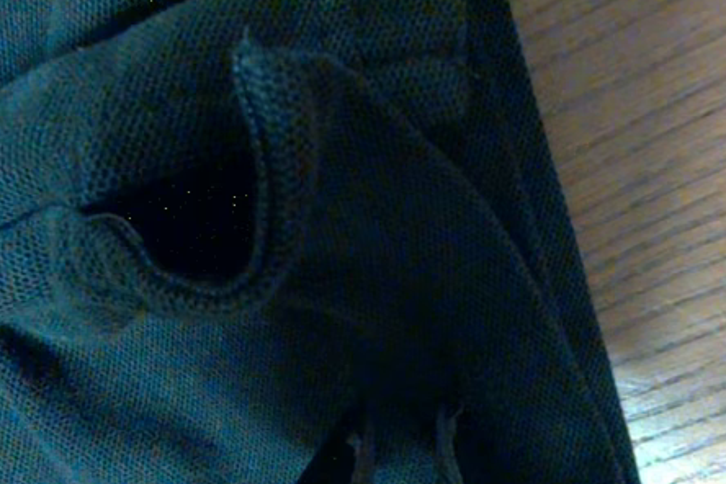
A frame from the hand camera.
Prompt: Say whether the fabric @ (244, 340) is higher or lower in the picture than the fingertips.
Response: Higher

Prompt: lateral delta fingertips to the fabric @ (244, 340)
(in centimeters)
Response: Left: 2.9 centimeters

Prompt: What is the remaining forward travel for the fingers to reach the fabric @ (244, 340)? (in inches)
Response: About 0.4 inches

